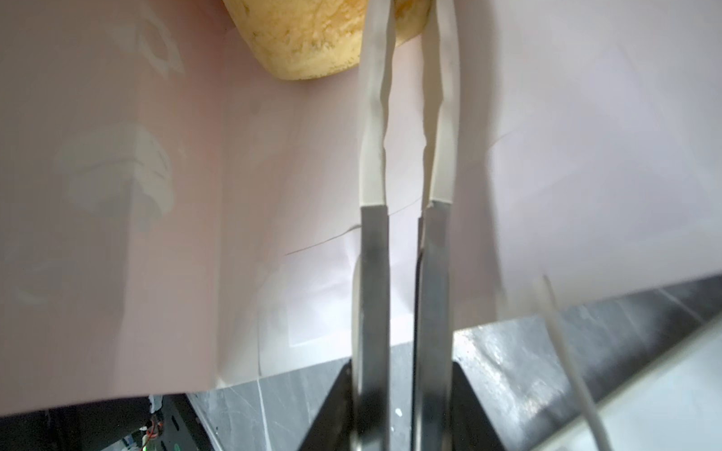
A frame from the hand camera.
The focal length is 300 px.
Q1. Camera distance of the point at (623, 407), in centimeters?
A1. Approximately 11.7 centimeters.

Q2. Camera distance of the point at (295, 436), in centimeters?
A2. Approximately 24.8 centimeters.

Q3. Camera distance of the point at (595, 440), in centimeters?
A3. Approximately 12.4 centimeters.

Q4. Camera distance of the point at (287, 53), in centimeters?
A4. Approximately 13.9 centimeters.

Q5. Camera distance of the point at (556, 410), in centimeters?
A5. Approximately 13.5 centimeters.

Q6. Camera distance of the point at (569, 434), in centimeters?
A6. Approximately 13.0 centimeters.

